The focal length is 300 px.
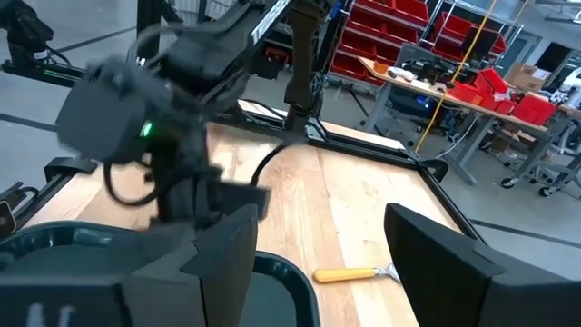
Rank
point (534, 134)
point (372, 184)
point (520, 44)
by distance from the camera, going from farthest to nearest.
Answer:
point (520, 44) → point (534, 134) → point (372, 184)

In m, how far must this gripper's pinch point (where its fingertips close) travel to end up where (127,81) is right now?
0.178

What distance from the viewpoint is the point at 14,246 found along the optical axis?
11.87 inches

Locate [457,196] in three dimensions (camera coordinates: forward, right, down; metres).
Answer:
(2.562, 1.454, 0.274)

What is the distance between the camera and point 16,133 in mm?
1669

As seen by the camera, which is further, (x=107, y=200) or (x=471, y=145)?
(x=471, y=145)

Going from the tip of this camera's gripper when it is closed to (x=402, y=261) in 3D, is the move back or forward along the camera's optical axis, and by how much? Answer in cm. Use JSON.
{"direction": "back", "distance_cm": 1.8}

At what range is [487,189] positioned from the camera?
290.3 centimetres

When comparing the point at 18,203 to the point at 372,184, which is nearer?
the point at 18,203

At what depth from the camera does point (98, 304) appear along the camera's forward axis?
3.6cm

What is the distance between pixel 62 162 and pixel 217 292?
1.609 feet

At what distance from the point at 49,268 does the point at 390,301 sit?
1.355 feet

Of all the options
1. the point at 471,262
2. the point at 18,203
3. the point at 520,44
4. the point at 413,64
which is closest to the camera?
the point at 471,262

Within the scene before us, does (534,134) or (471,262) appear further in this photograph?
(534,134)

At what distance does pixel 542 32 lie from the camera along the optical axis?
4.792 metres

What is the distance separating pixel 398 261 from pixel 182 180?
22.4 centimetres

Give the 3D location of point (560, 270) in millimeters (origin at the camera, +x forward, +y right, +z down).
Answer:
(2078, 1919, 746)

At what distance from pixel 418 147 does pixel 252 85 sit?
2.015 m

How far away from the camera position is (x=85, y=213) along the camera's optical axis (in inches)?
14.85

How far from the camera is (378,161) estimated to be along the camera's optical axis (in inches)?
30.48

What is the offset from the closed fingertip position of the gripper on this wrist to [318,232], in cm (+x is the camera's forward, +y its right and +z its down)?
(36.9, 3.4, 9.1)

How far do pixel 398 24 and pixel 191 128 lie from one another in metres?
4.343

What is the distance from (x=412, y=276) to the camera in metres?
0.086

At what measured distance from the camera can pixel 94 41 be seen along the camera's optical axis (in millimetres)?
2990

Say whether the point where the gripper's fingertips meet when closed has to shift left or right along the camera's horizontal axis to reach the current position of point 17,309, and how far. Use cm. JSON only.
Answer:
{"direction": "left", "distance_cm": 4.5}

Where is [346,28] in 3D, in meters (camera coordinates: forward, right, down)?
(3.860, 0.729, -1.800)
